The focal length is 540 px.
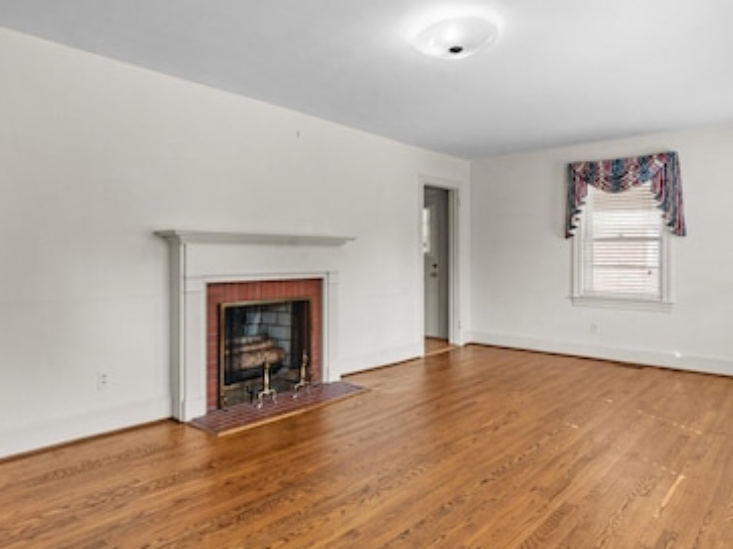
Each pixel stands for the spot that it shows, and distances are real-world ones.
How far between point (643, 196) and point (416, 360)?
3022mm

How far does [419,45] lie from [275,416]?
2.70m

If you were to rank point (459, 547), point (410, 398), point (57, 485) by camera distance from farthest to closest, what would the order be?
point (410, 398) → point (57, 485) → point (459, 547)

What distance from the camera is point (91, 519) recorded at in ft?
8.00

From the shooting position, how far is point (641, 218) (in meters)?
5.93

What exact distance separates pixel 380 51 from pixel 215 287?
6.82 feet

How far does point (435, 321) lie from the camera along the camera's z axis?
299 inches

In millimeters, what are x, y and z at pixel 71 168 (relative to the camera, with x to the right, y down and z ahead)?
(-1876, -677, 3309)

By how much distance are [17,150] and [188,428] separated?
81.6 inches

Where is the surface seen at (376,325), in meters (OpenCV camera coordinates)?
(0.09, 0.53, 5.73)

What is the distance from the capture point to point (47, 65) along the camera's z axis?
3.18 meters

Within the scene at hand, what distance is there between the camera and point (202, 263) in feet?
12.8

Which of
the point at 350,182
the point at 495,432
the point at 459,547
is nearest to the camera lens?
the point at 459,547

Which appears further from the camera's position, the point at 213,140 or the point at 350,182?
the point at 350,182

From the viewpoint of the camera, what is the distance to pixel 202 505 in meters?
2.59

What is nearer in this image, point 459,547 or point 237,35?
point 459,547

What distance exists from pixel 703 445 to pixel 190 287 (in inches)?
139

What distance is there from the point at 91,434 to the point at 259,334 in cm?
151

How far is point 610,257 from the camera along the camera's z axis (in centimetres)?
613

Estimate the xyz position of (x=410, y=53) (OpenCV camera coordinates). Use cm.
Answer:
(28, -141, 337)

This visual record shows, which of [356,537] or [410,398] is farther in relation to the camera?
[410,398]

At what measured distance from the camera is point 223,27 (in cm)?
298

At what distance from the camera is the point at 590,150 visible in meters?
6.17
